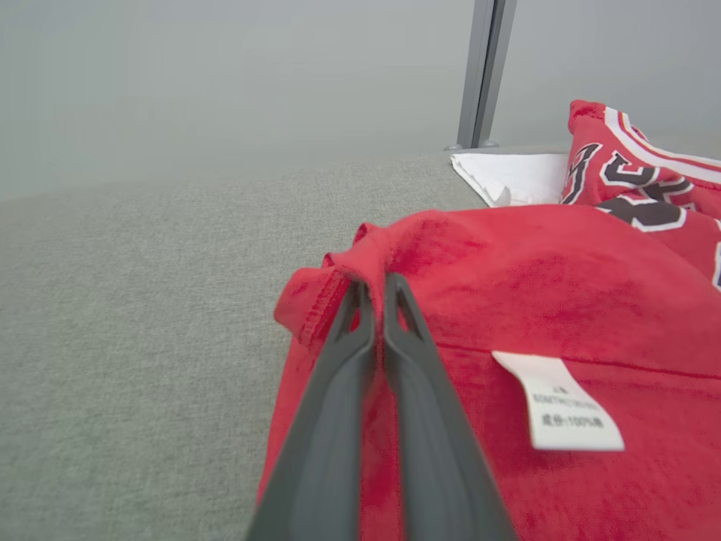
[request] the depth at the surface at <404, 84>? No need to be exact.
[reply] It's roughly 57 cm from the lens.
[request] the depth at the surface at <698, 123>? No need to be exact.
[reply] It's roughly 65 cm from the lens.
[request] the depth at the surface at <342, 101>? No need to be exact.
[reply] It's roughly 58 cm from the lens.
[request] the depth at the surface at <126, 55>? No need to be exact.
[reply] It's roughly 52 cm from the lens.
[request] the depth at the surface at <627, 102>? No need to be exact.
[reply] It's roughly 61 cm from the lens.
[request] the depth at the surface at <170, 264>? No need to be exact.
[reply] It's roughly 23 cm from the lens.
